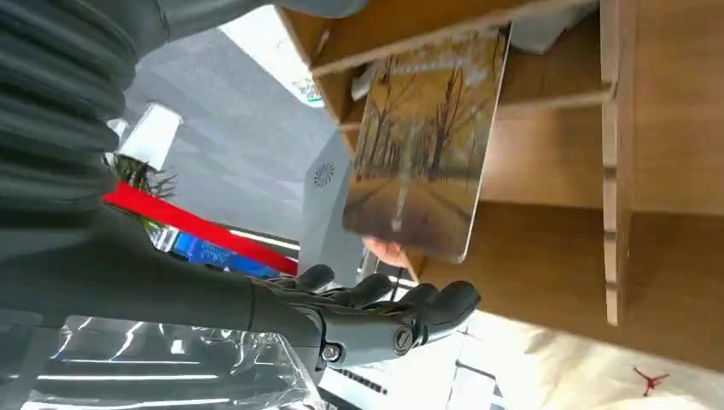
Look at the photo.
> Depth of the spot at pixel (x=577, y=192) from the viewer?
Its depth is about 17.8 cm.
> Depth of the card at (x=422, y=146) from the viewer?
Its depth is about 12.8 cm.
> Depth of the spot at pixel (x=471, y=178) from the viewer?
Its depth is about 11.4 cm.
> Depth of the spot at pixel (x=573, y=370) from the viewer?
Its depth is about 65.8 cm.
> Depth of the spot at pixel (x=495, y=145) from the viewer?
Its depth is about 18.0 cm.
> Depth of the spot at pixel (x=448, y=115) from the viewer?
Its depth is about 12.2 cm.
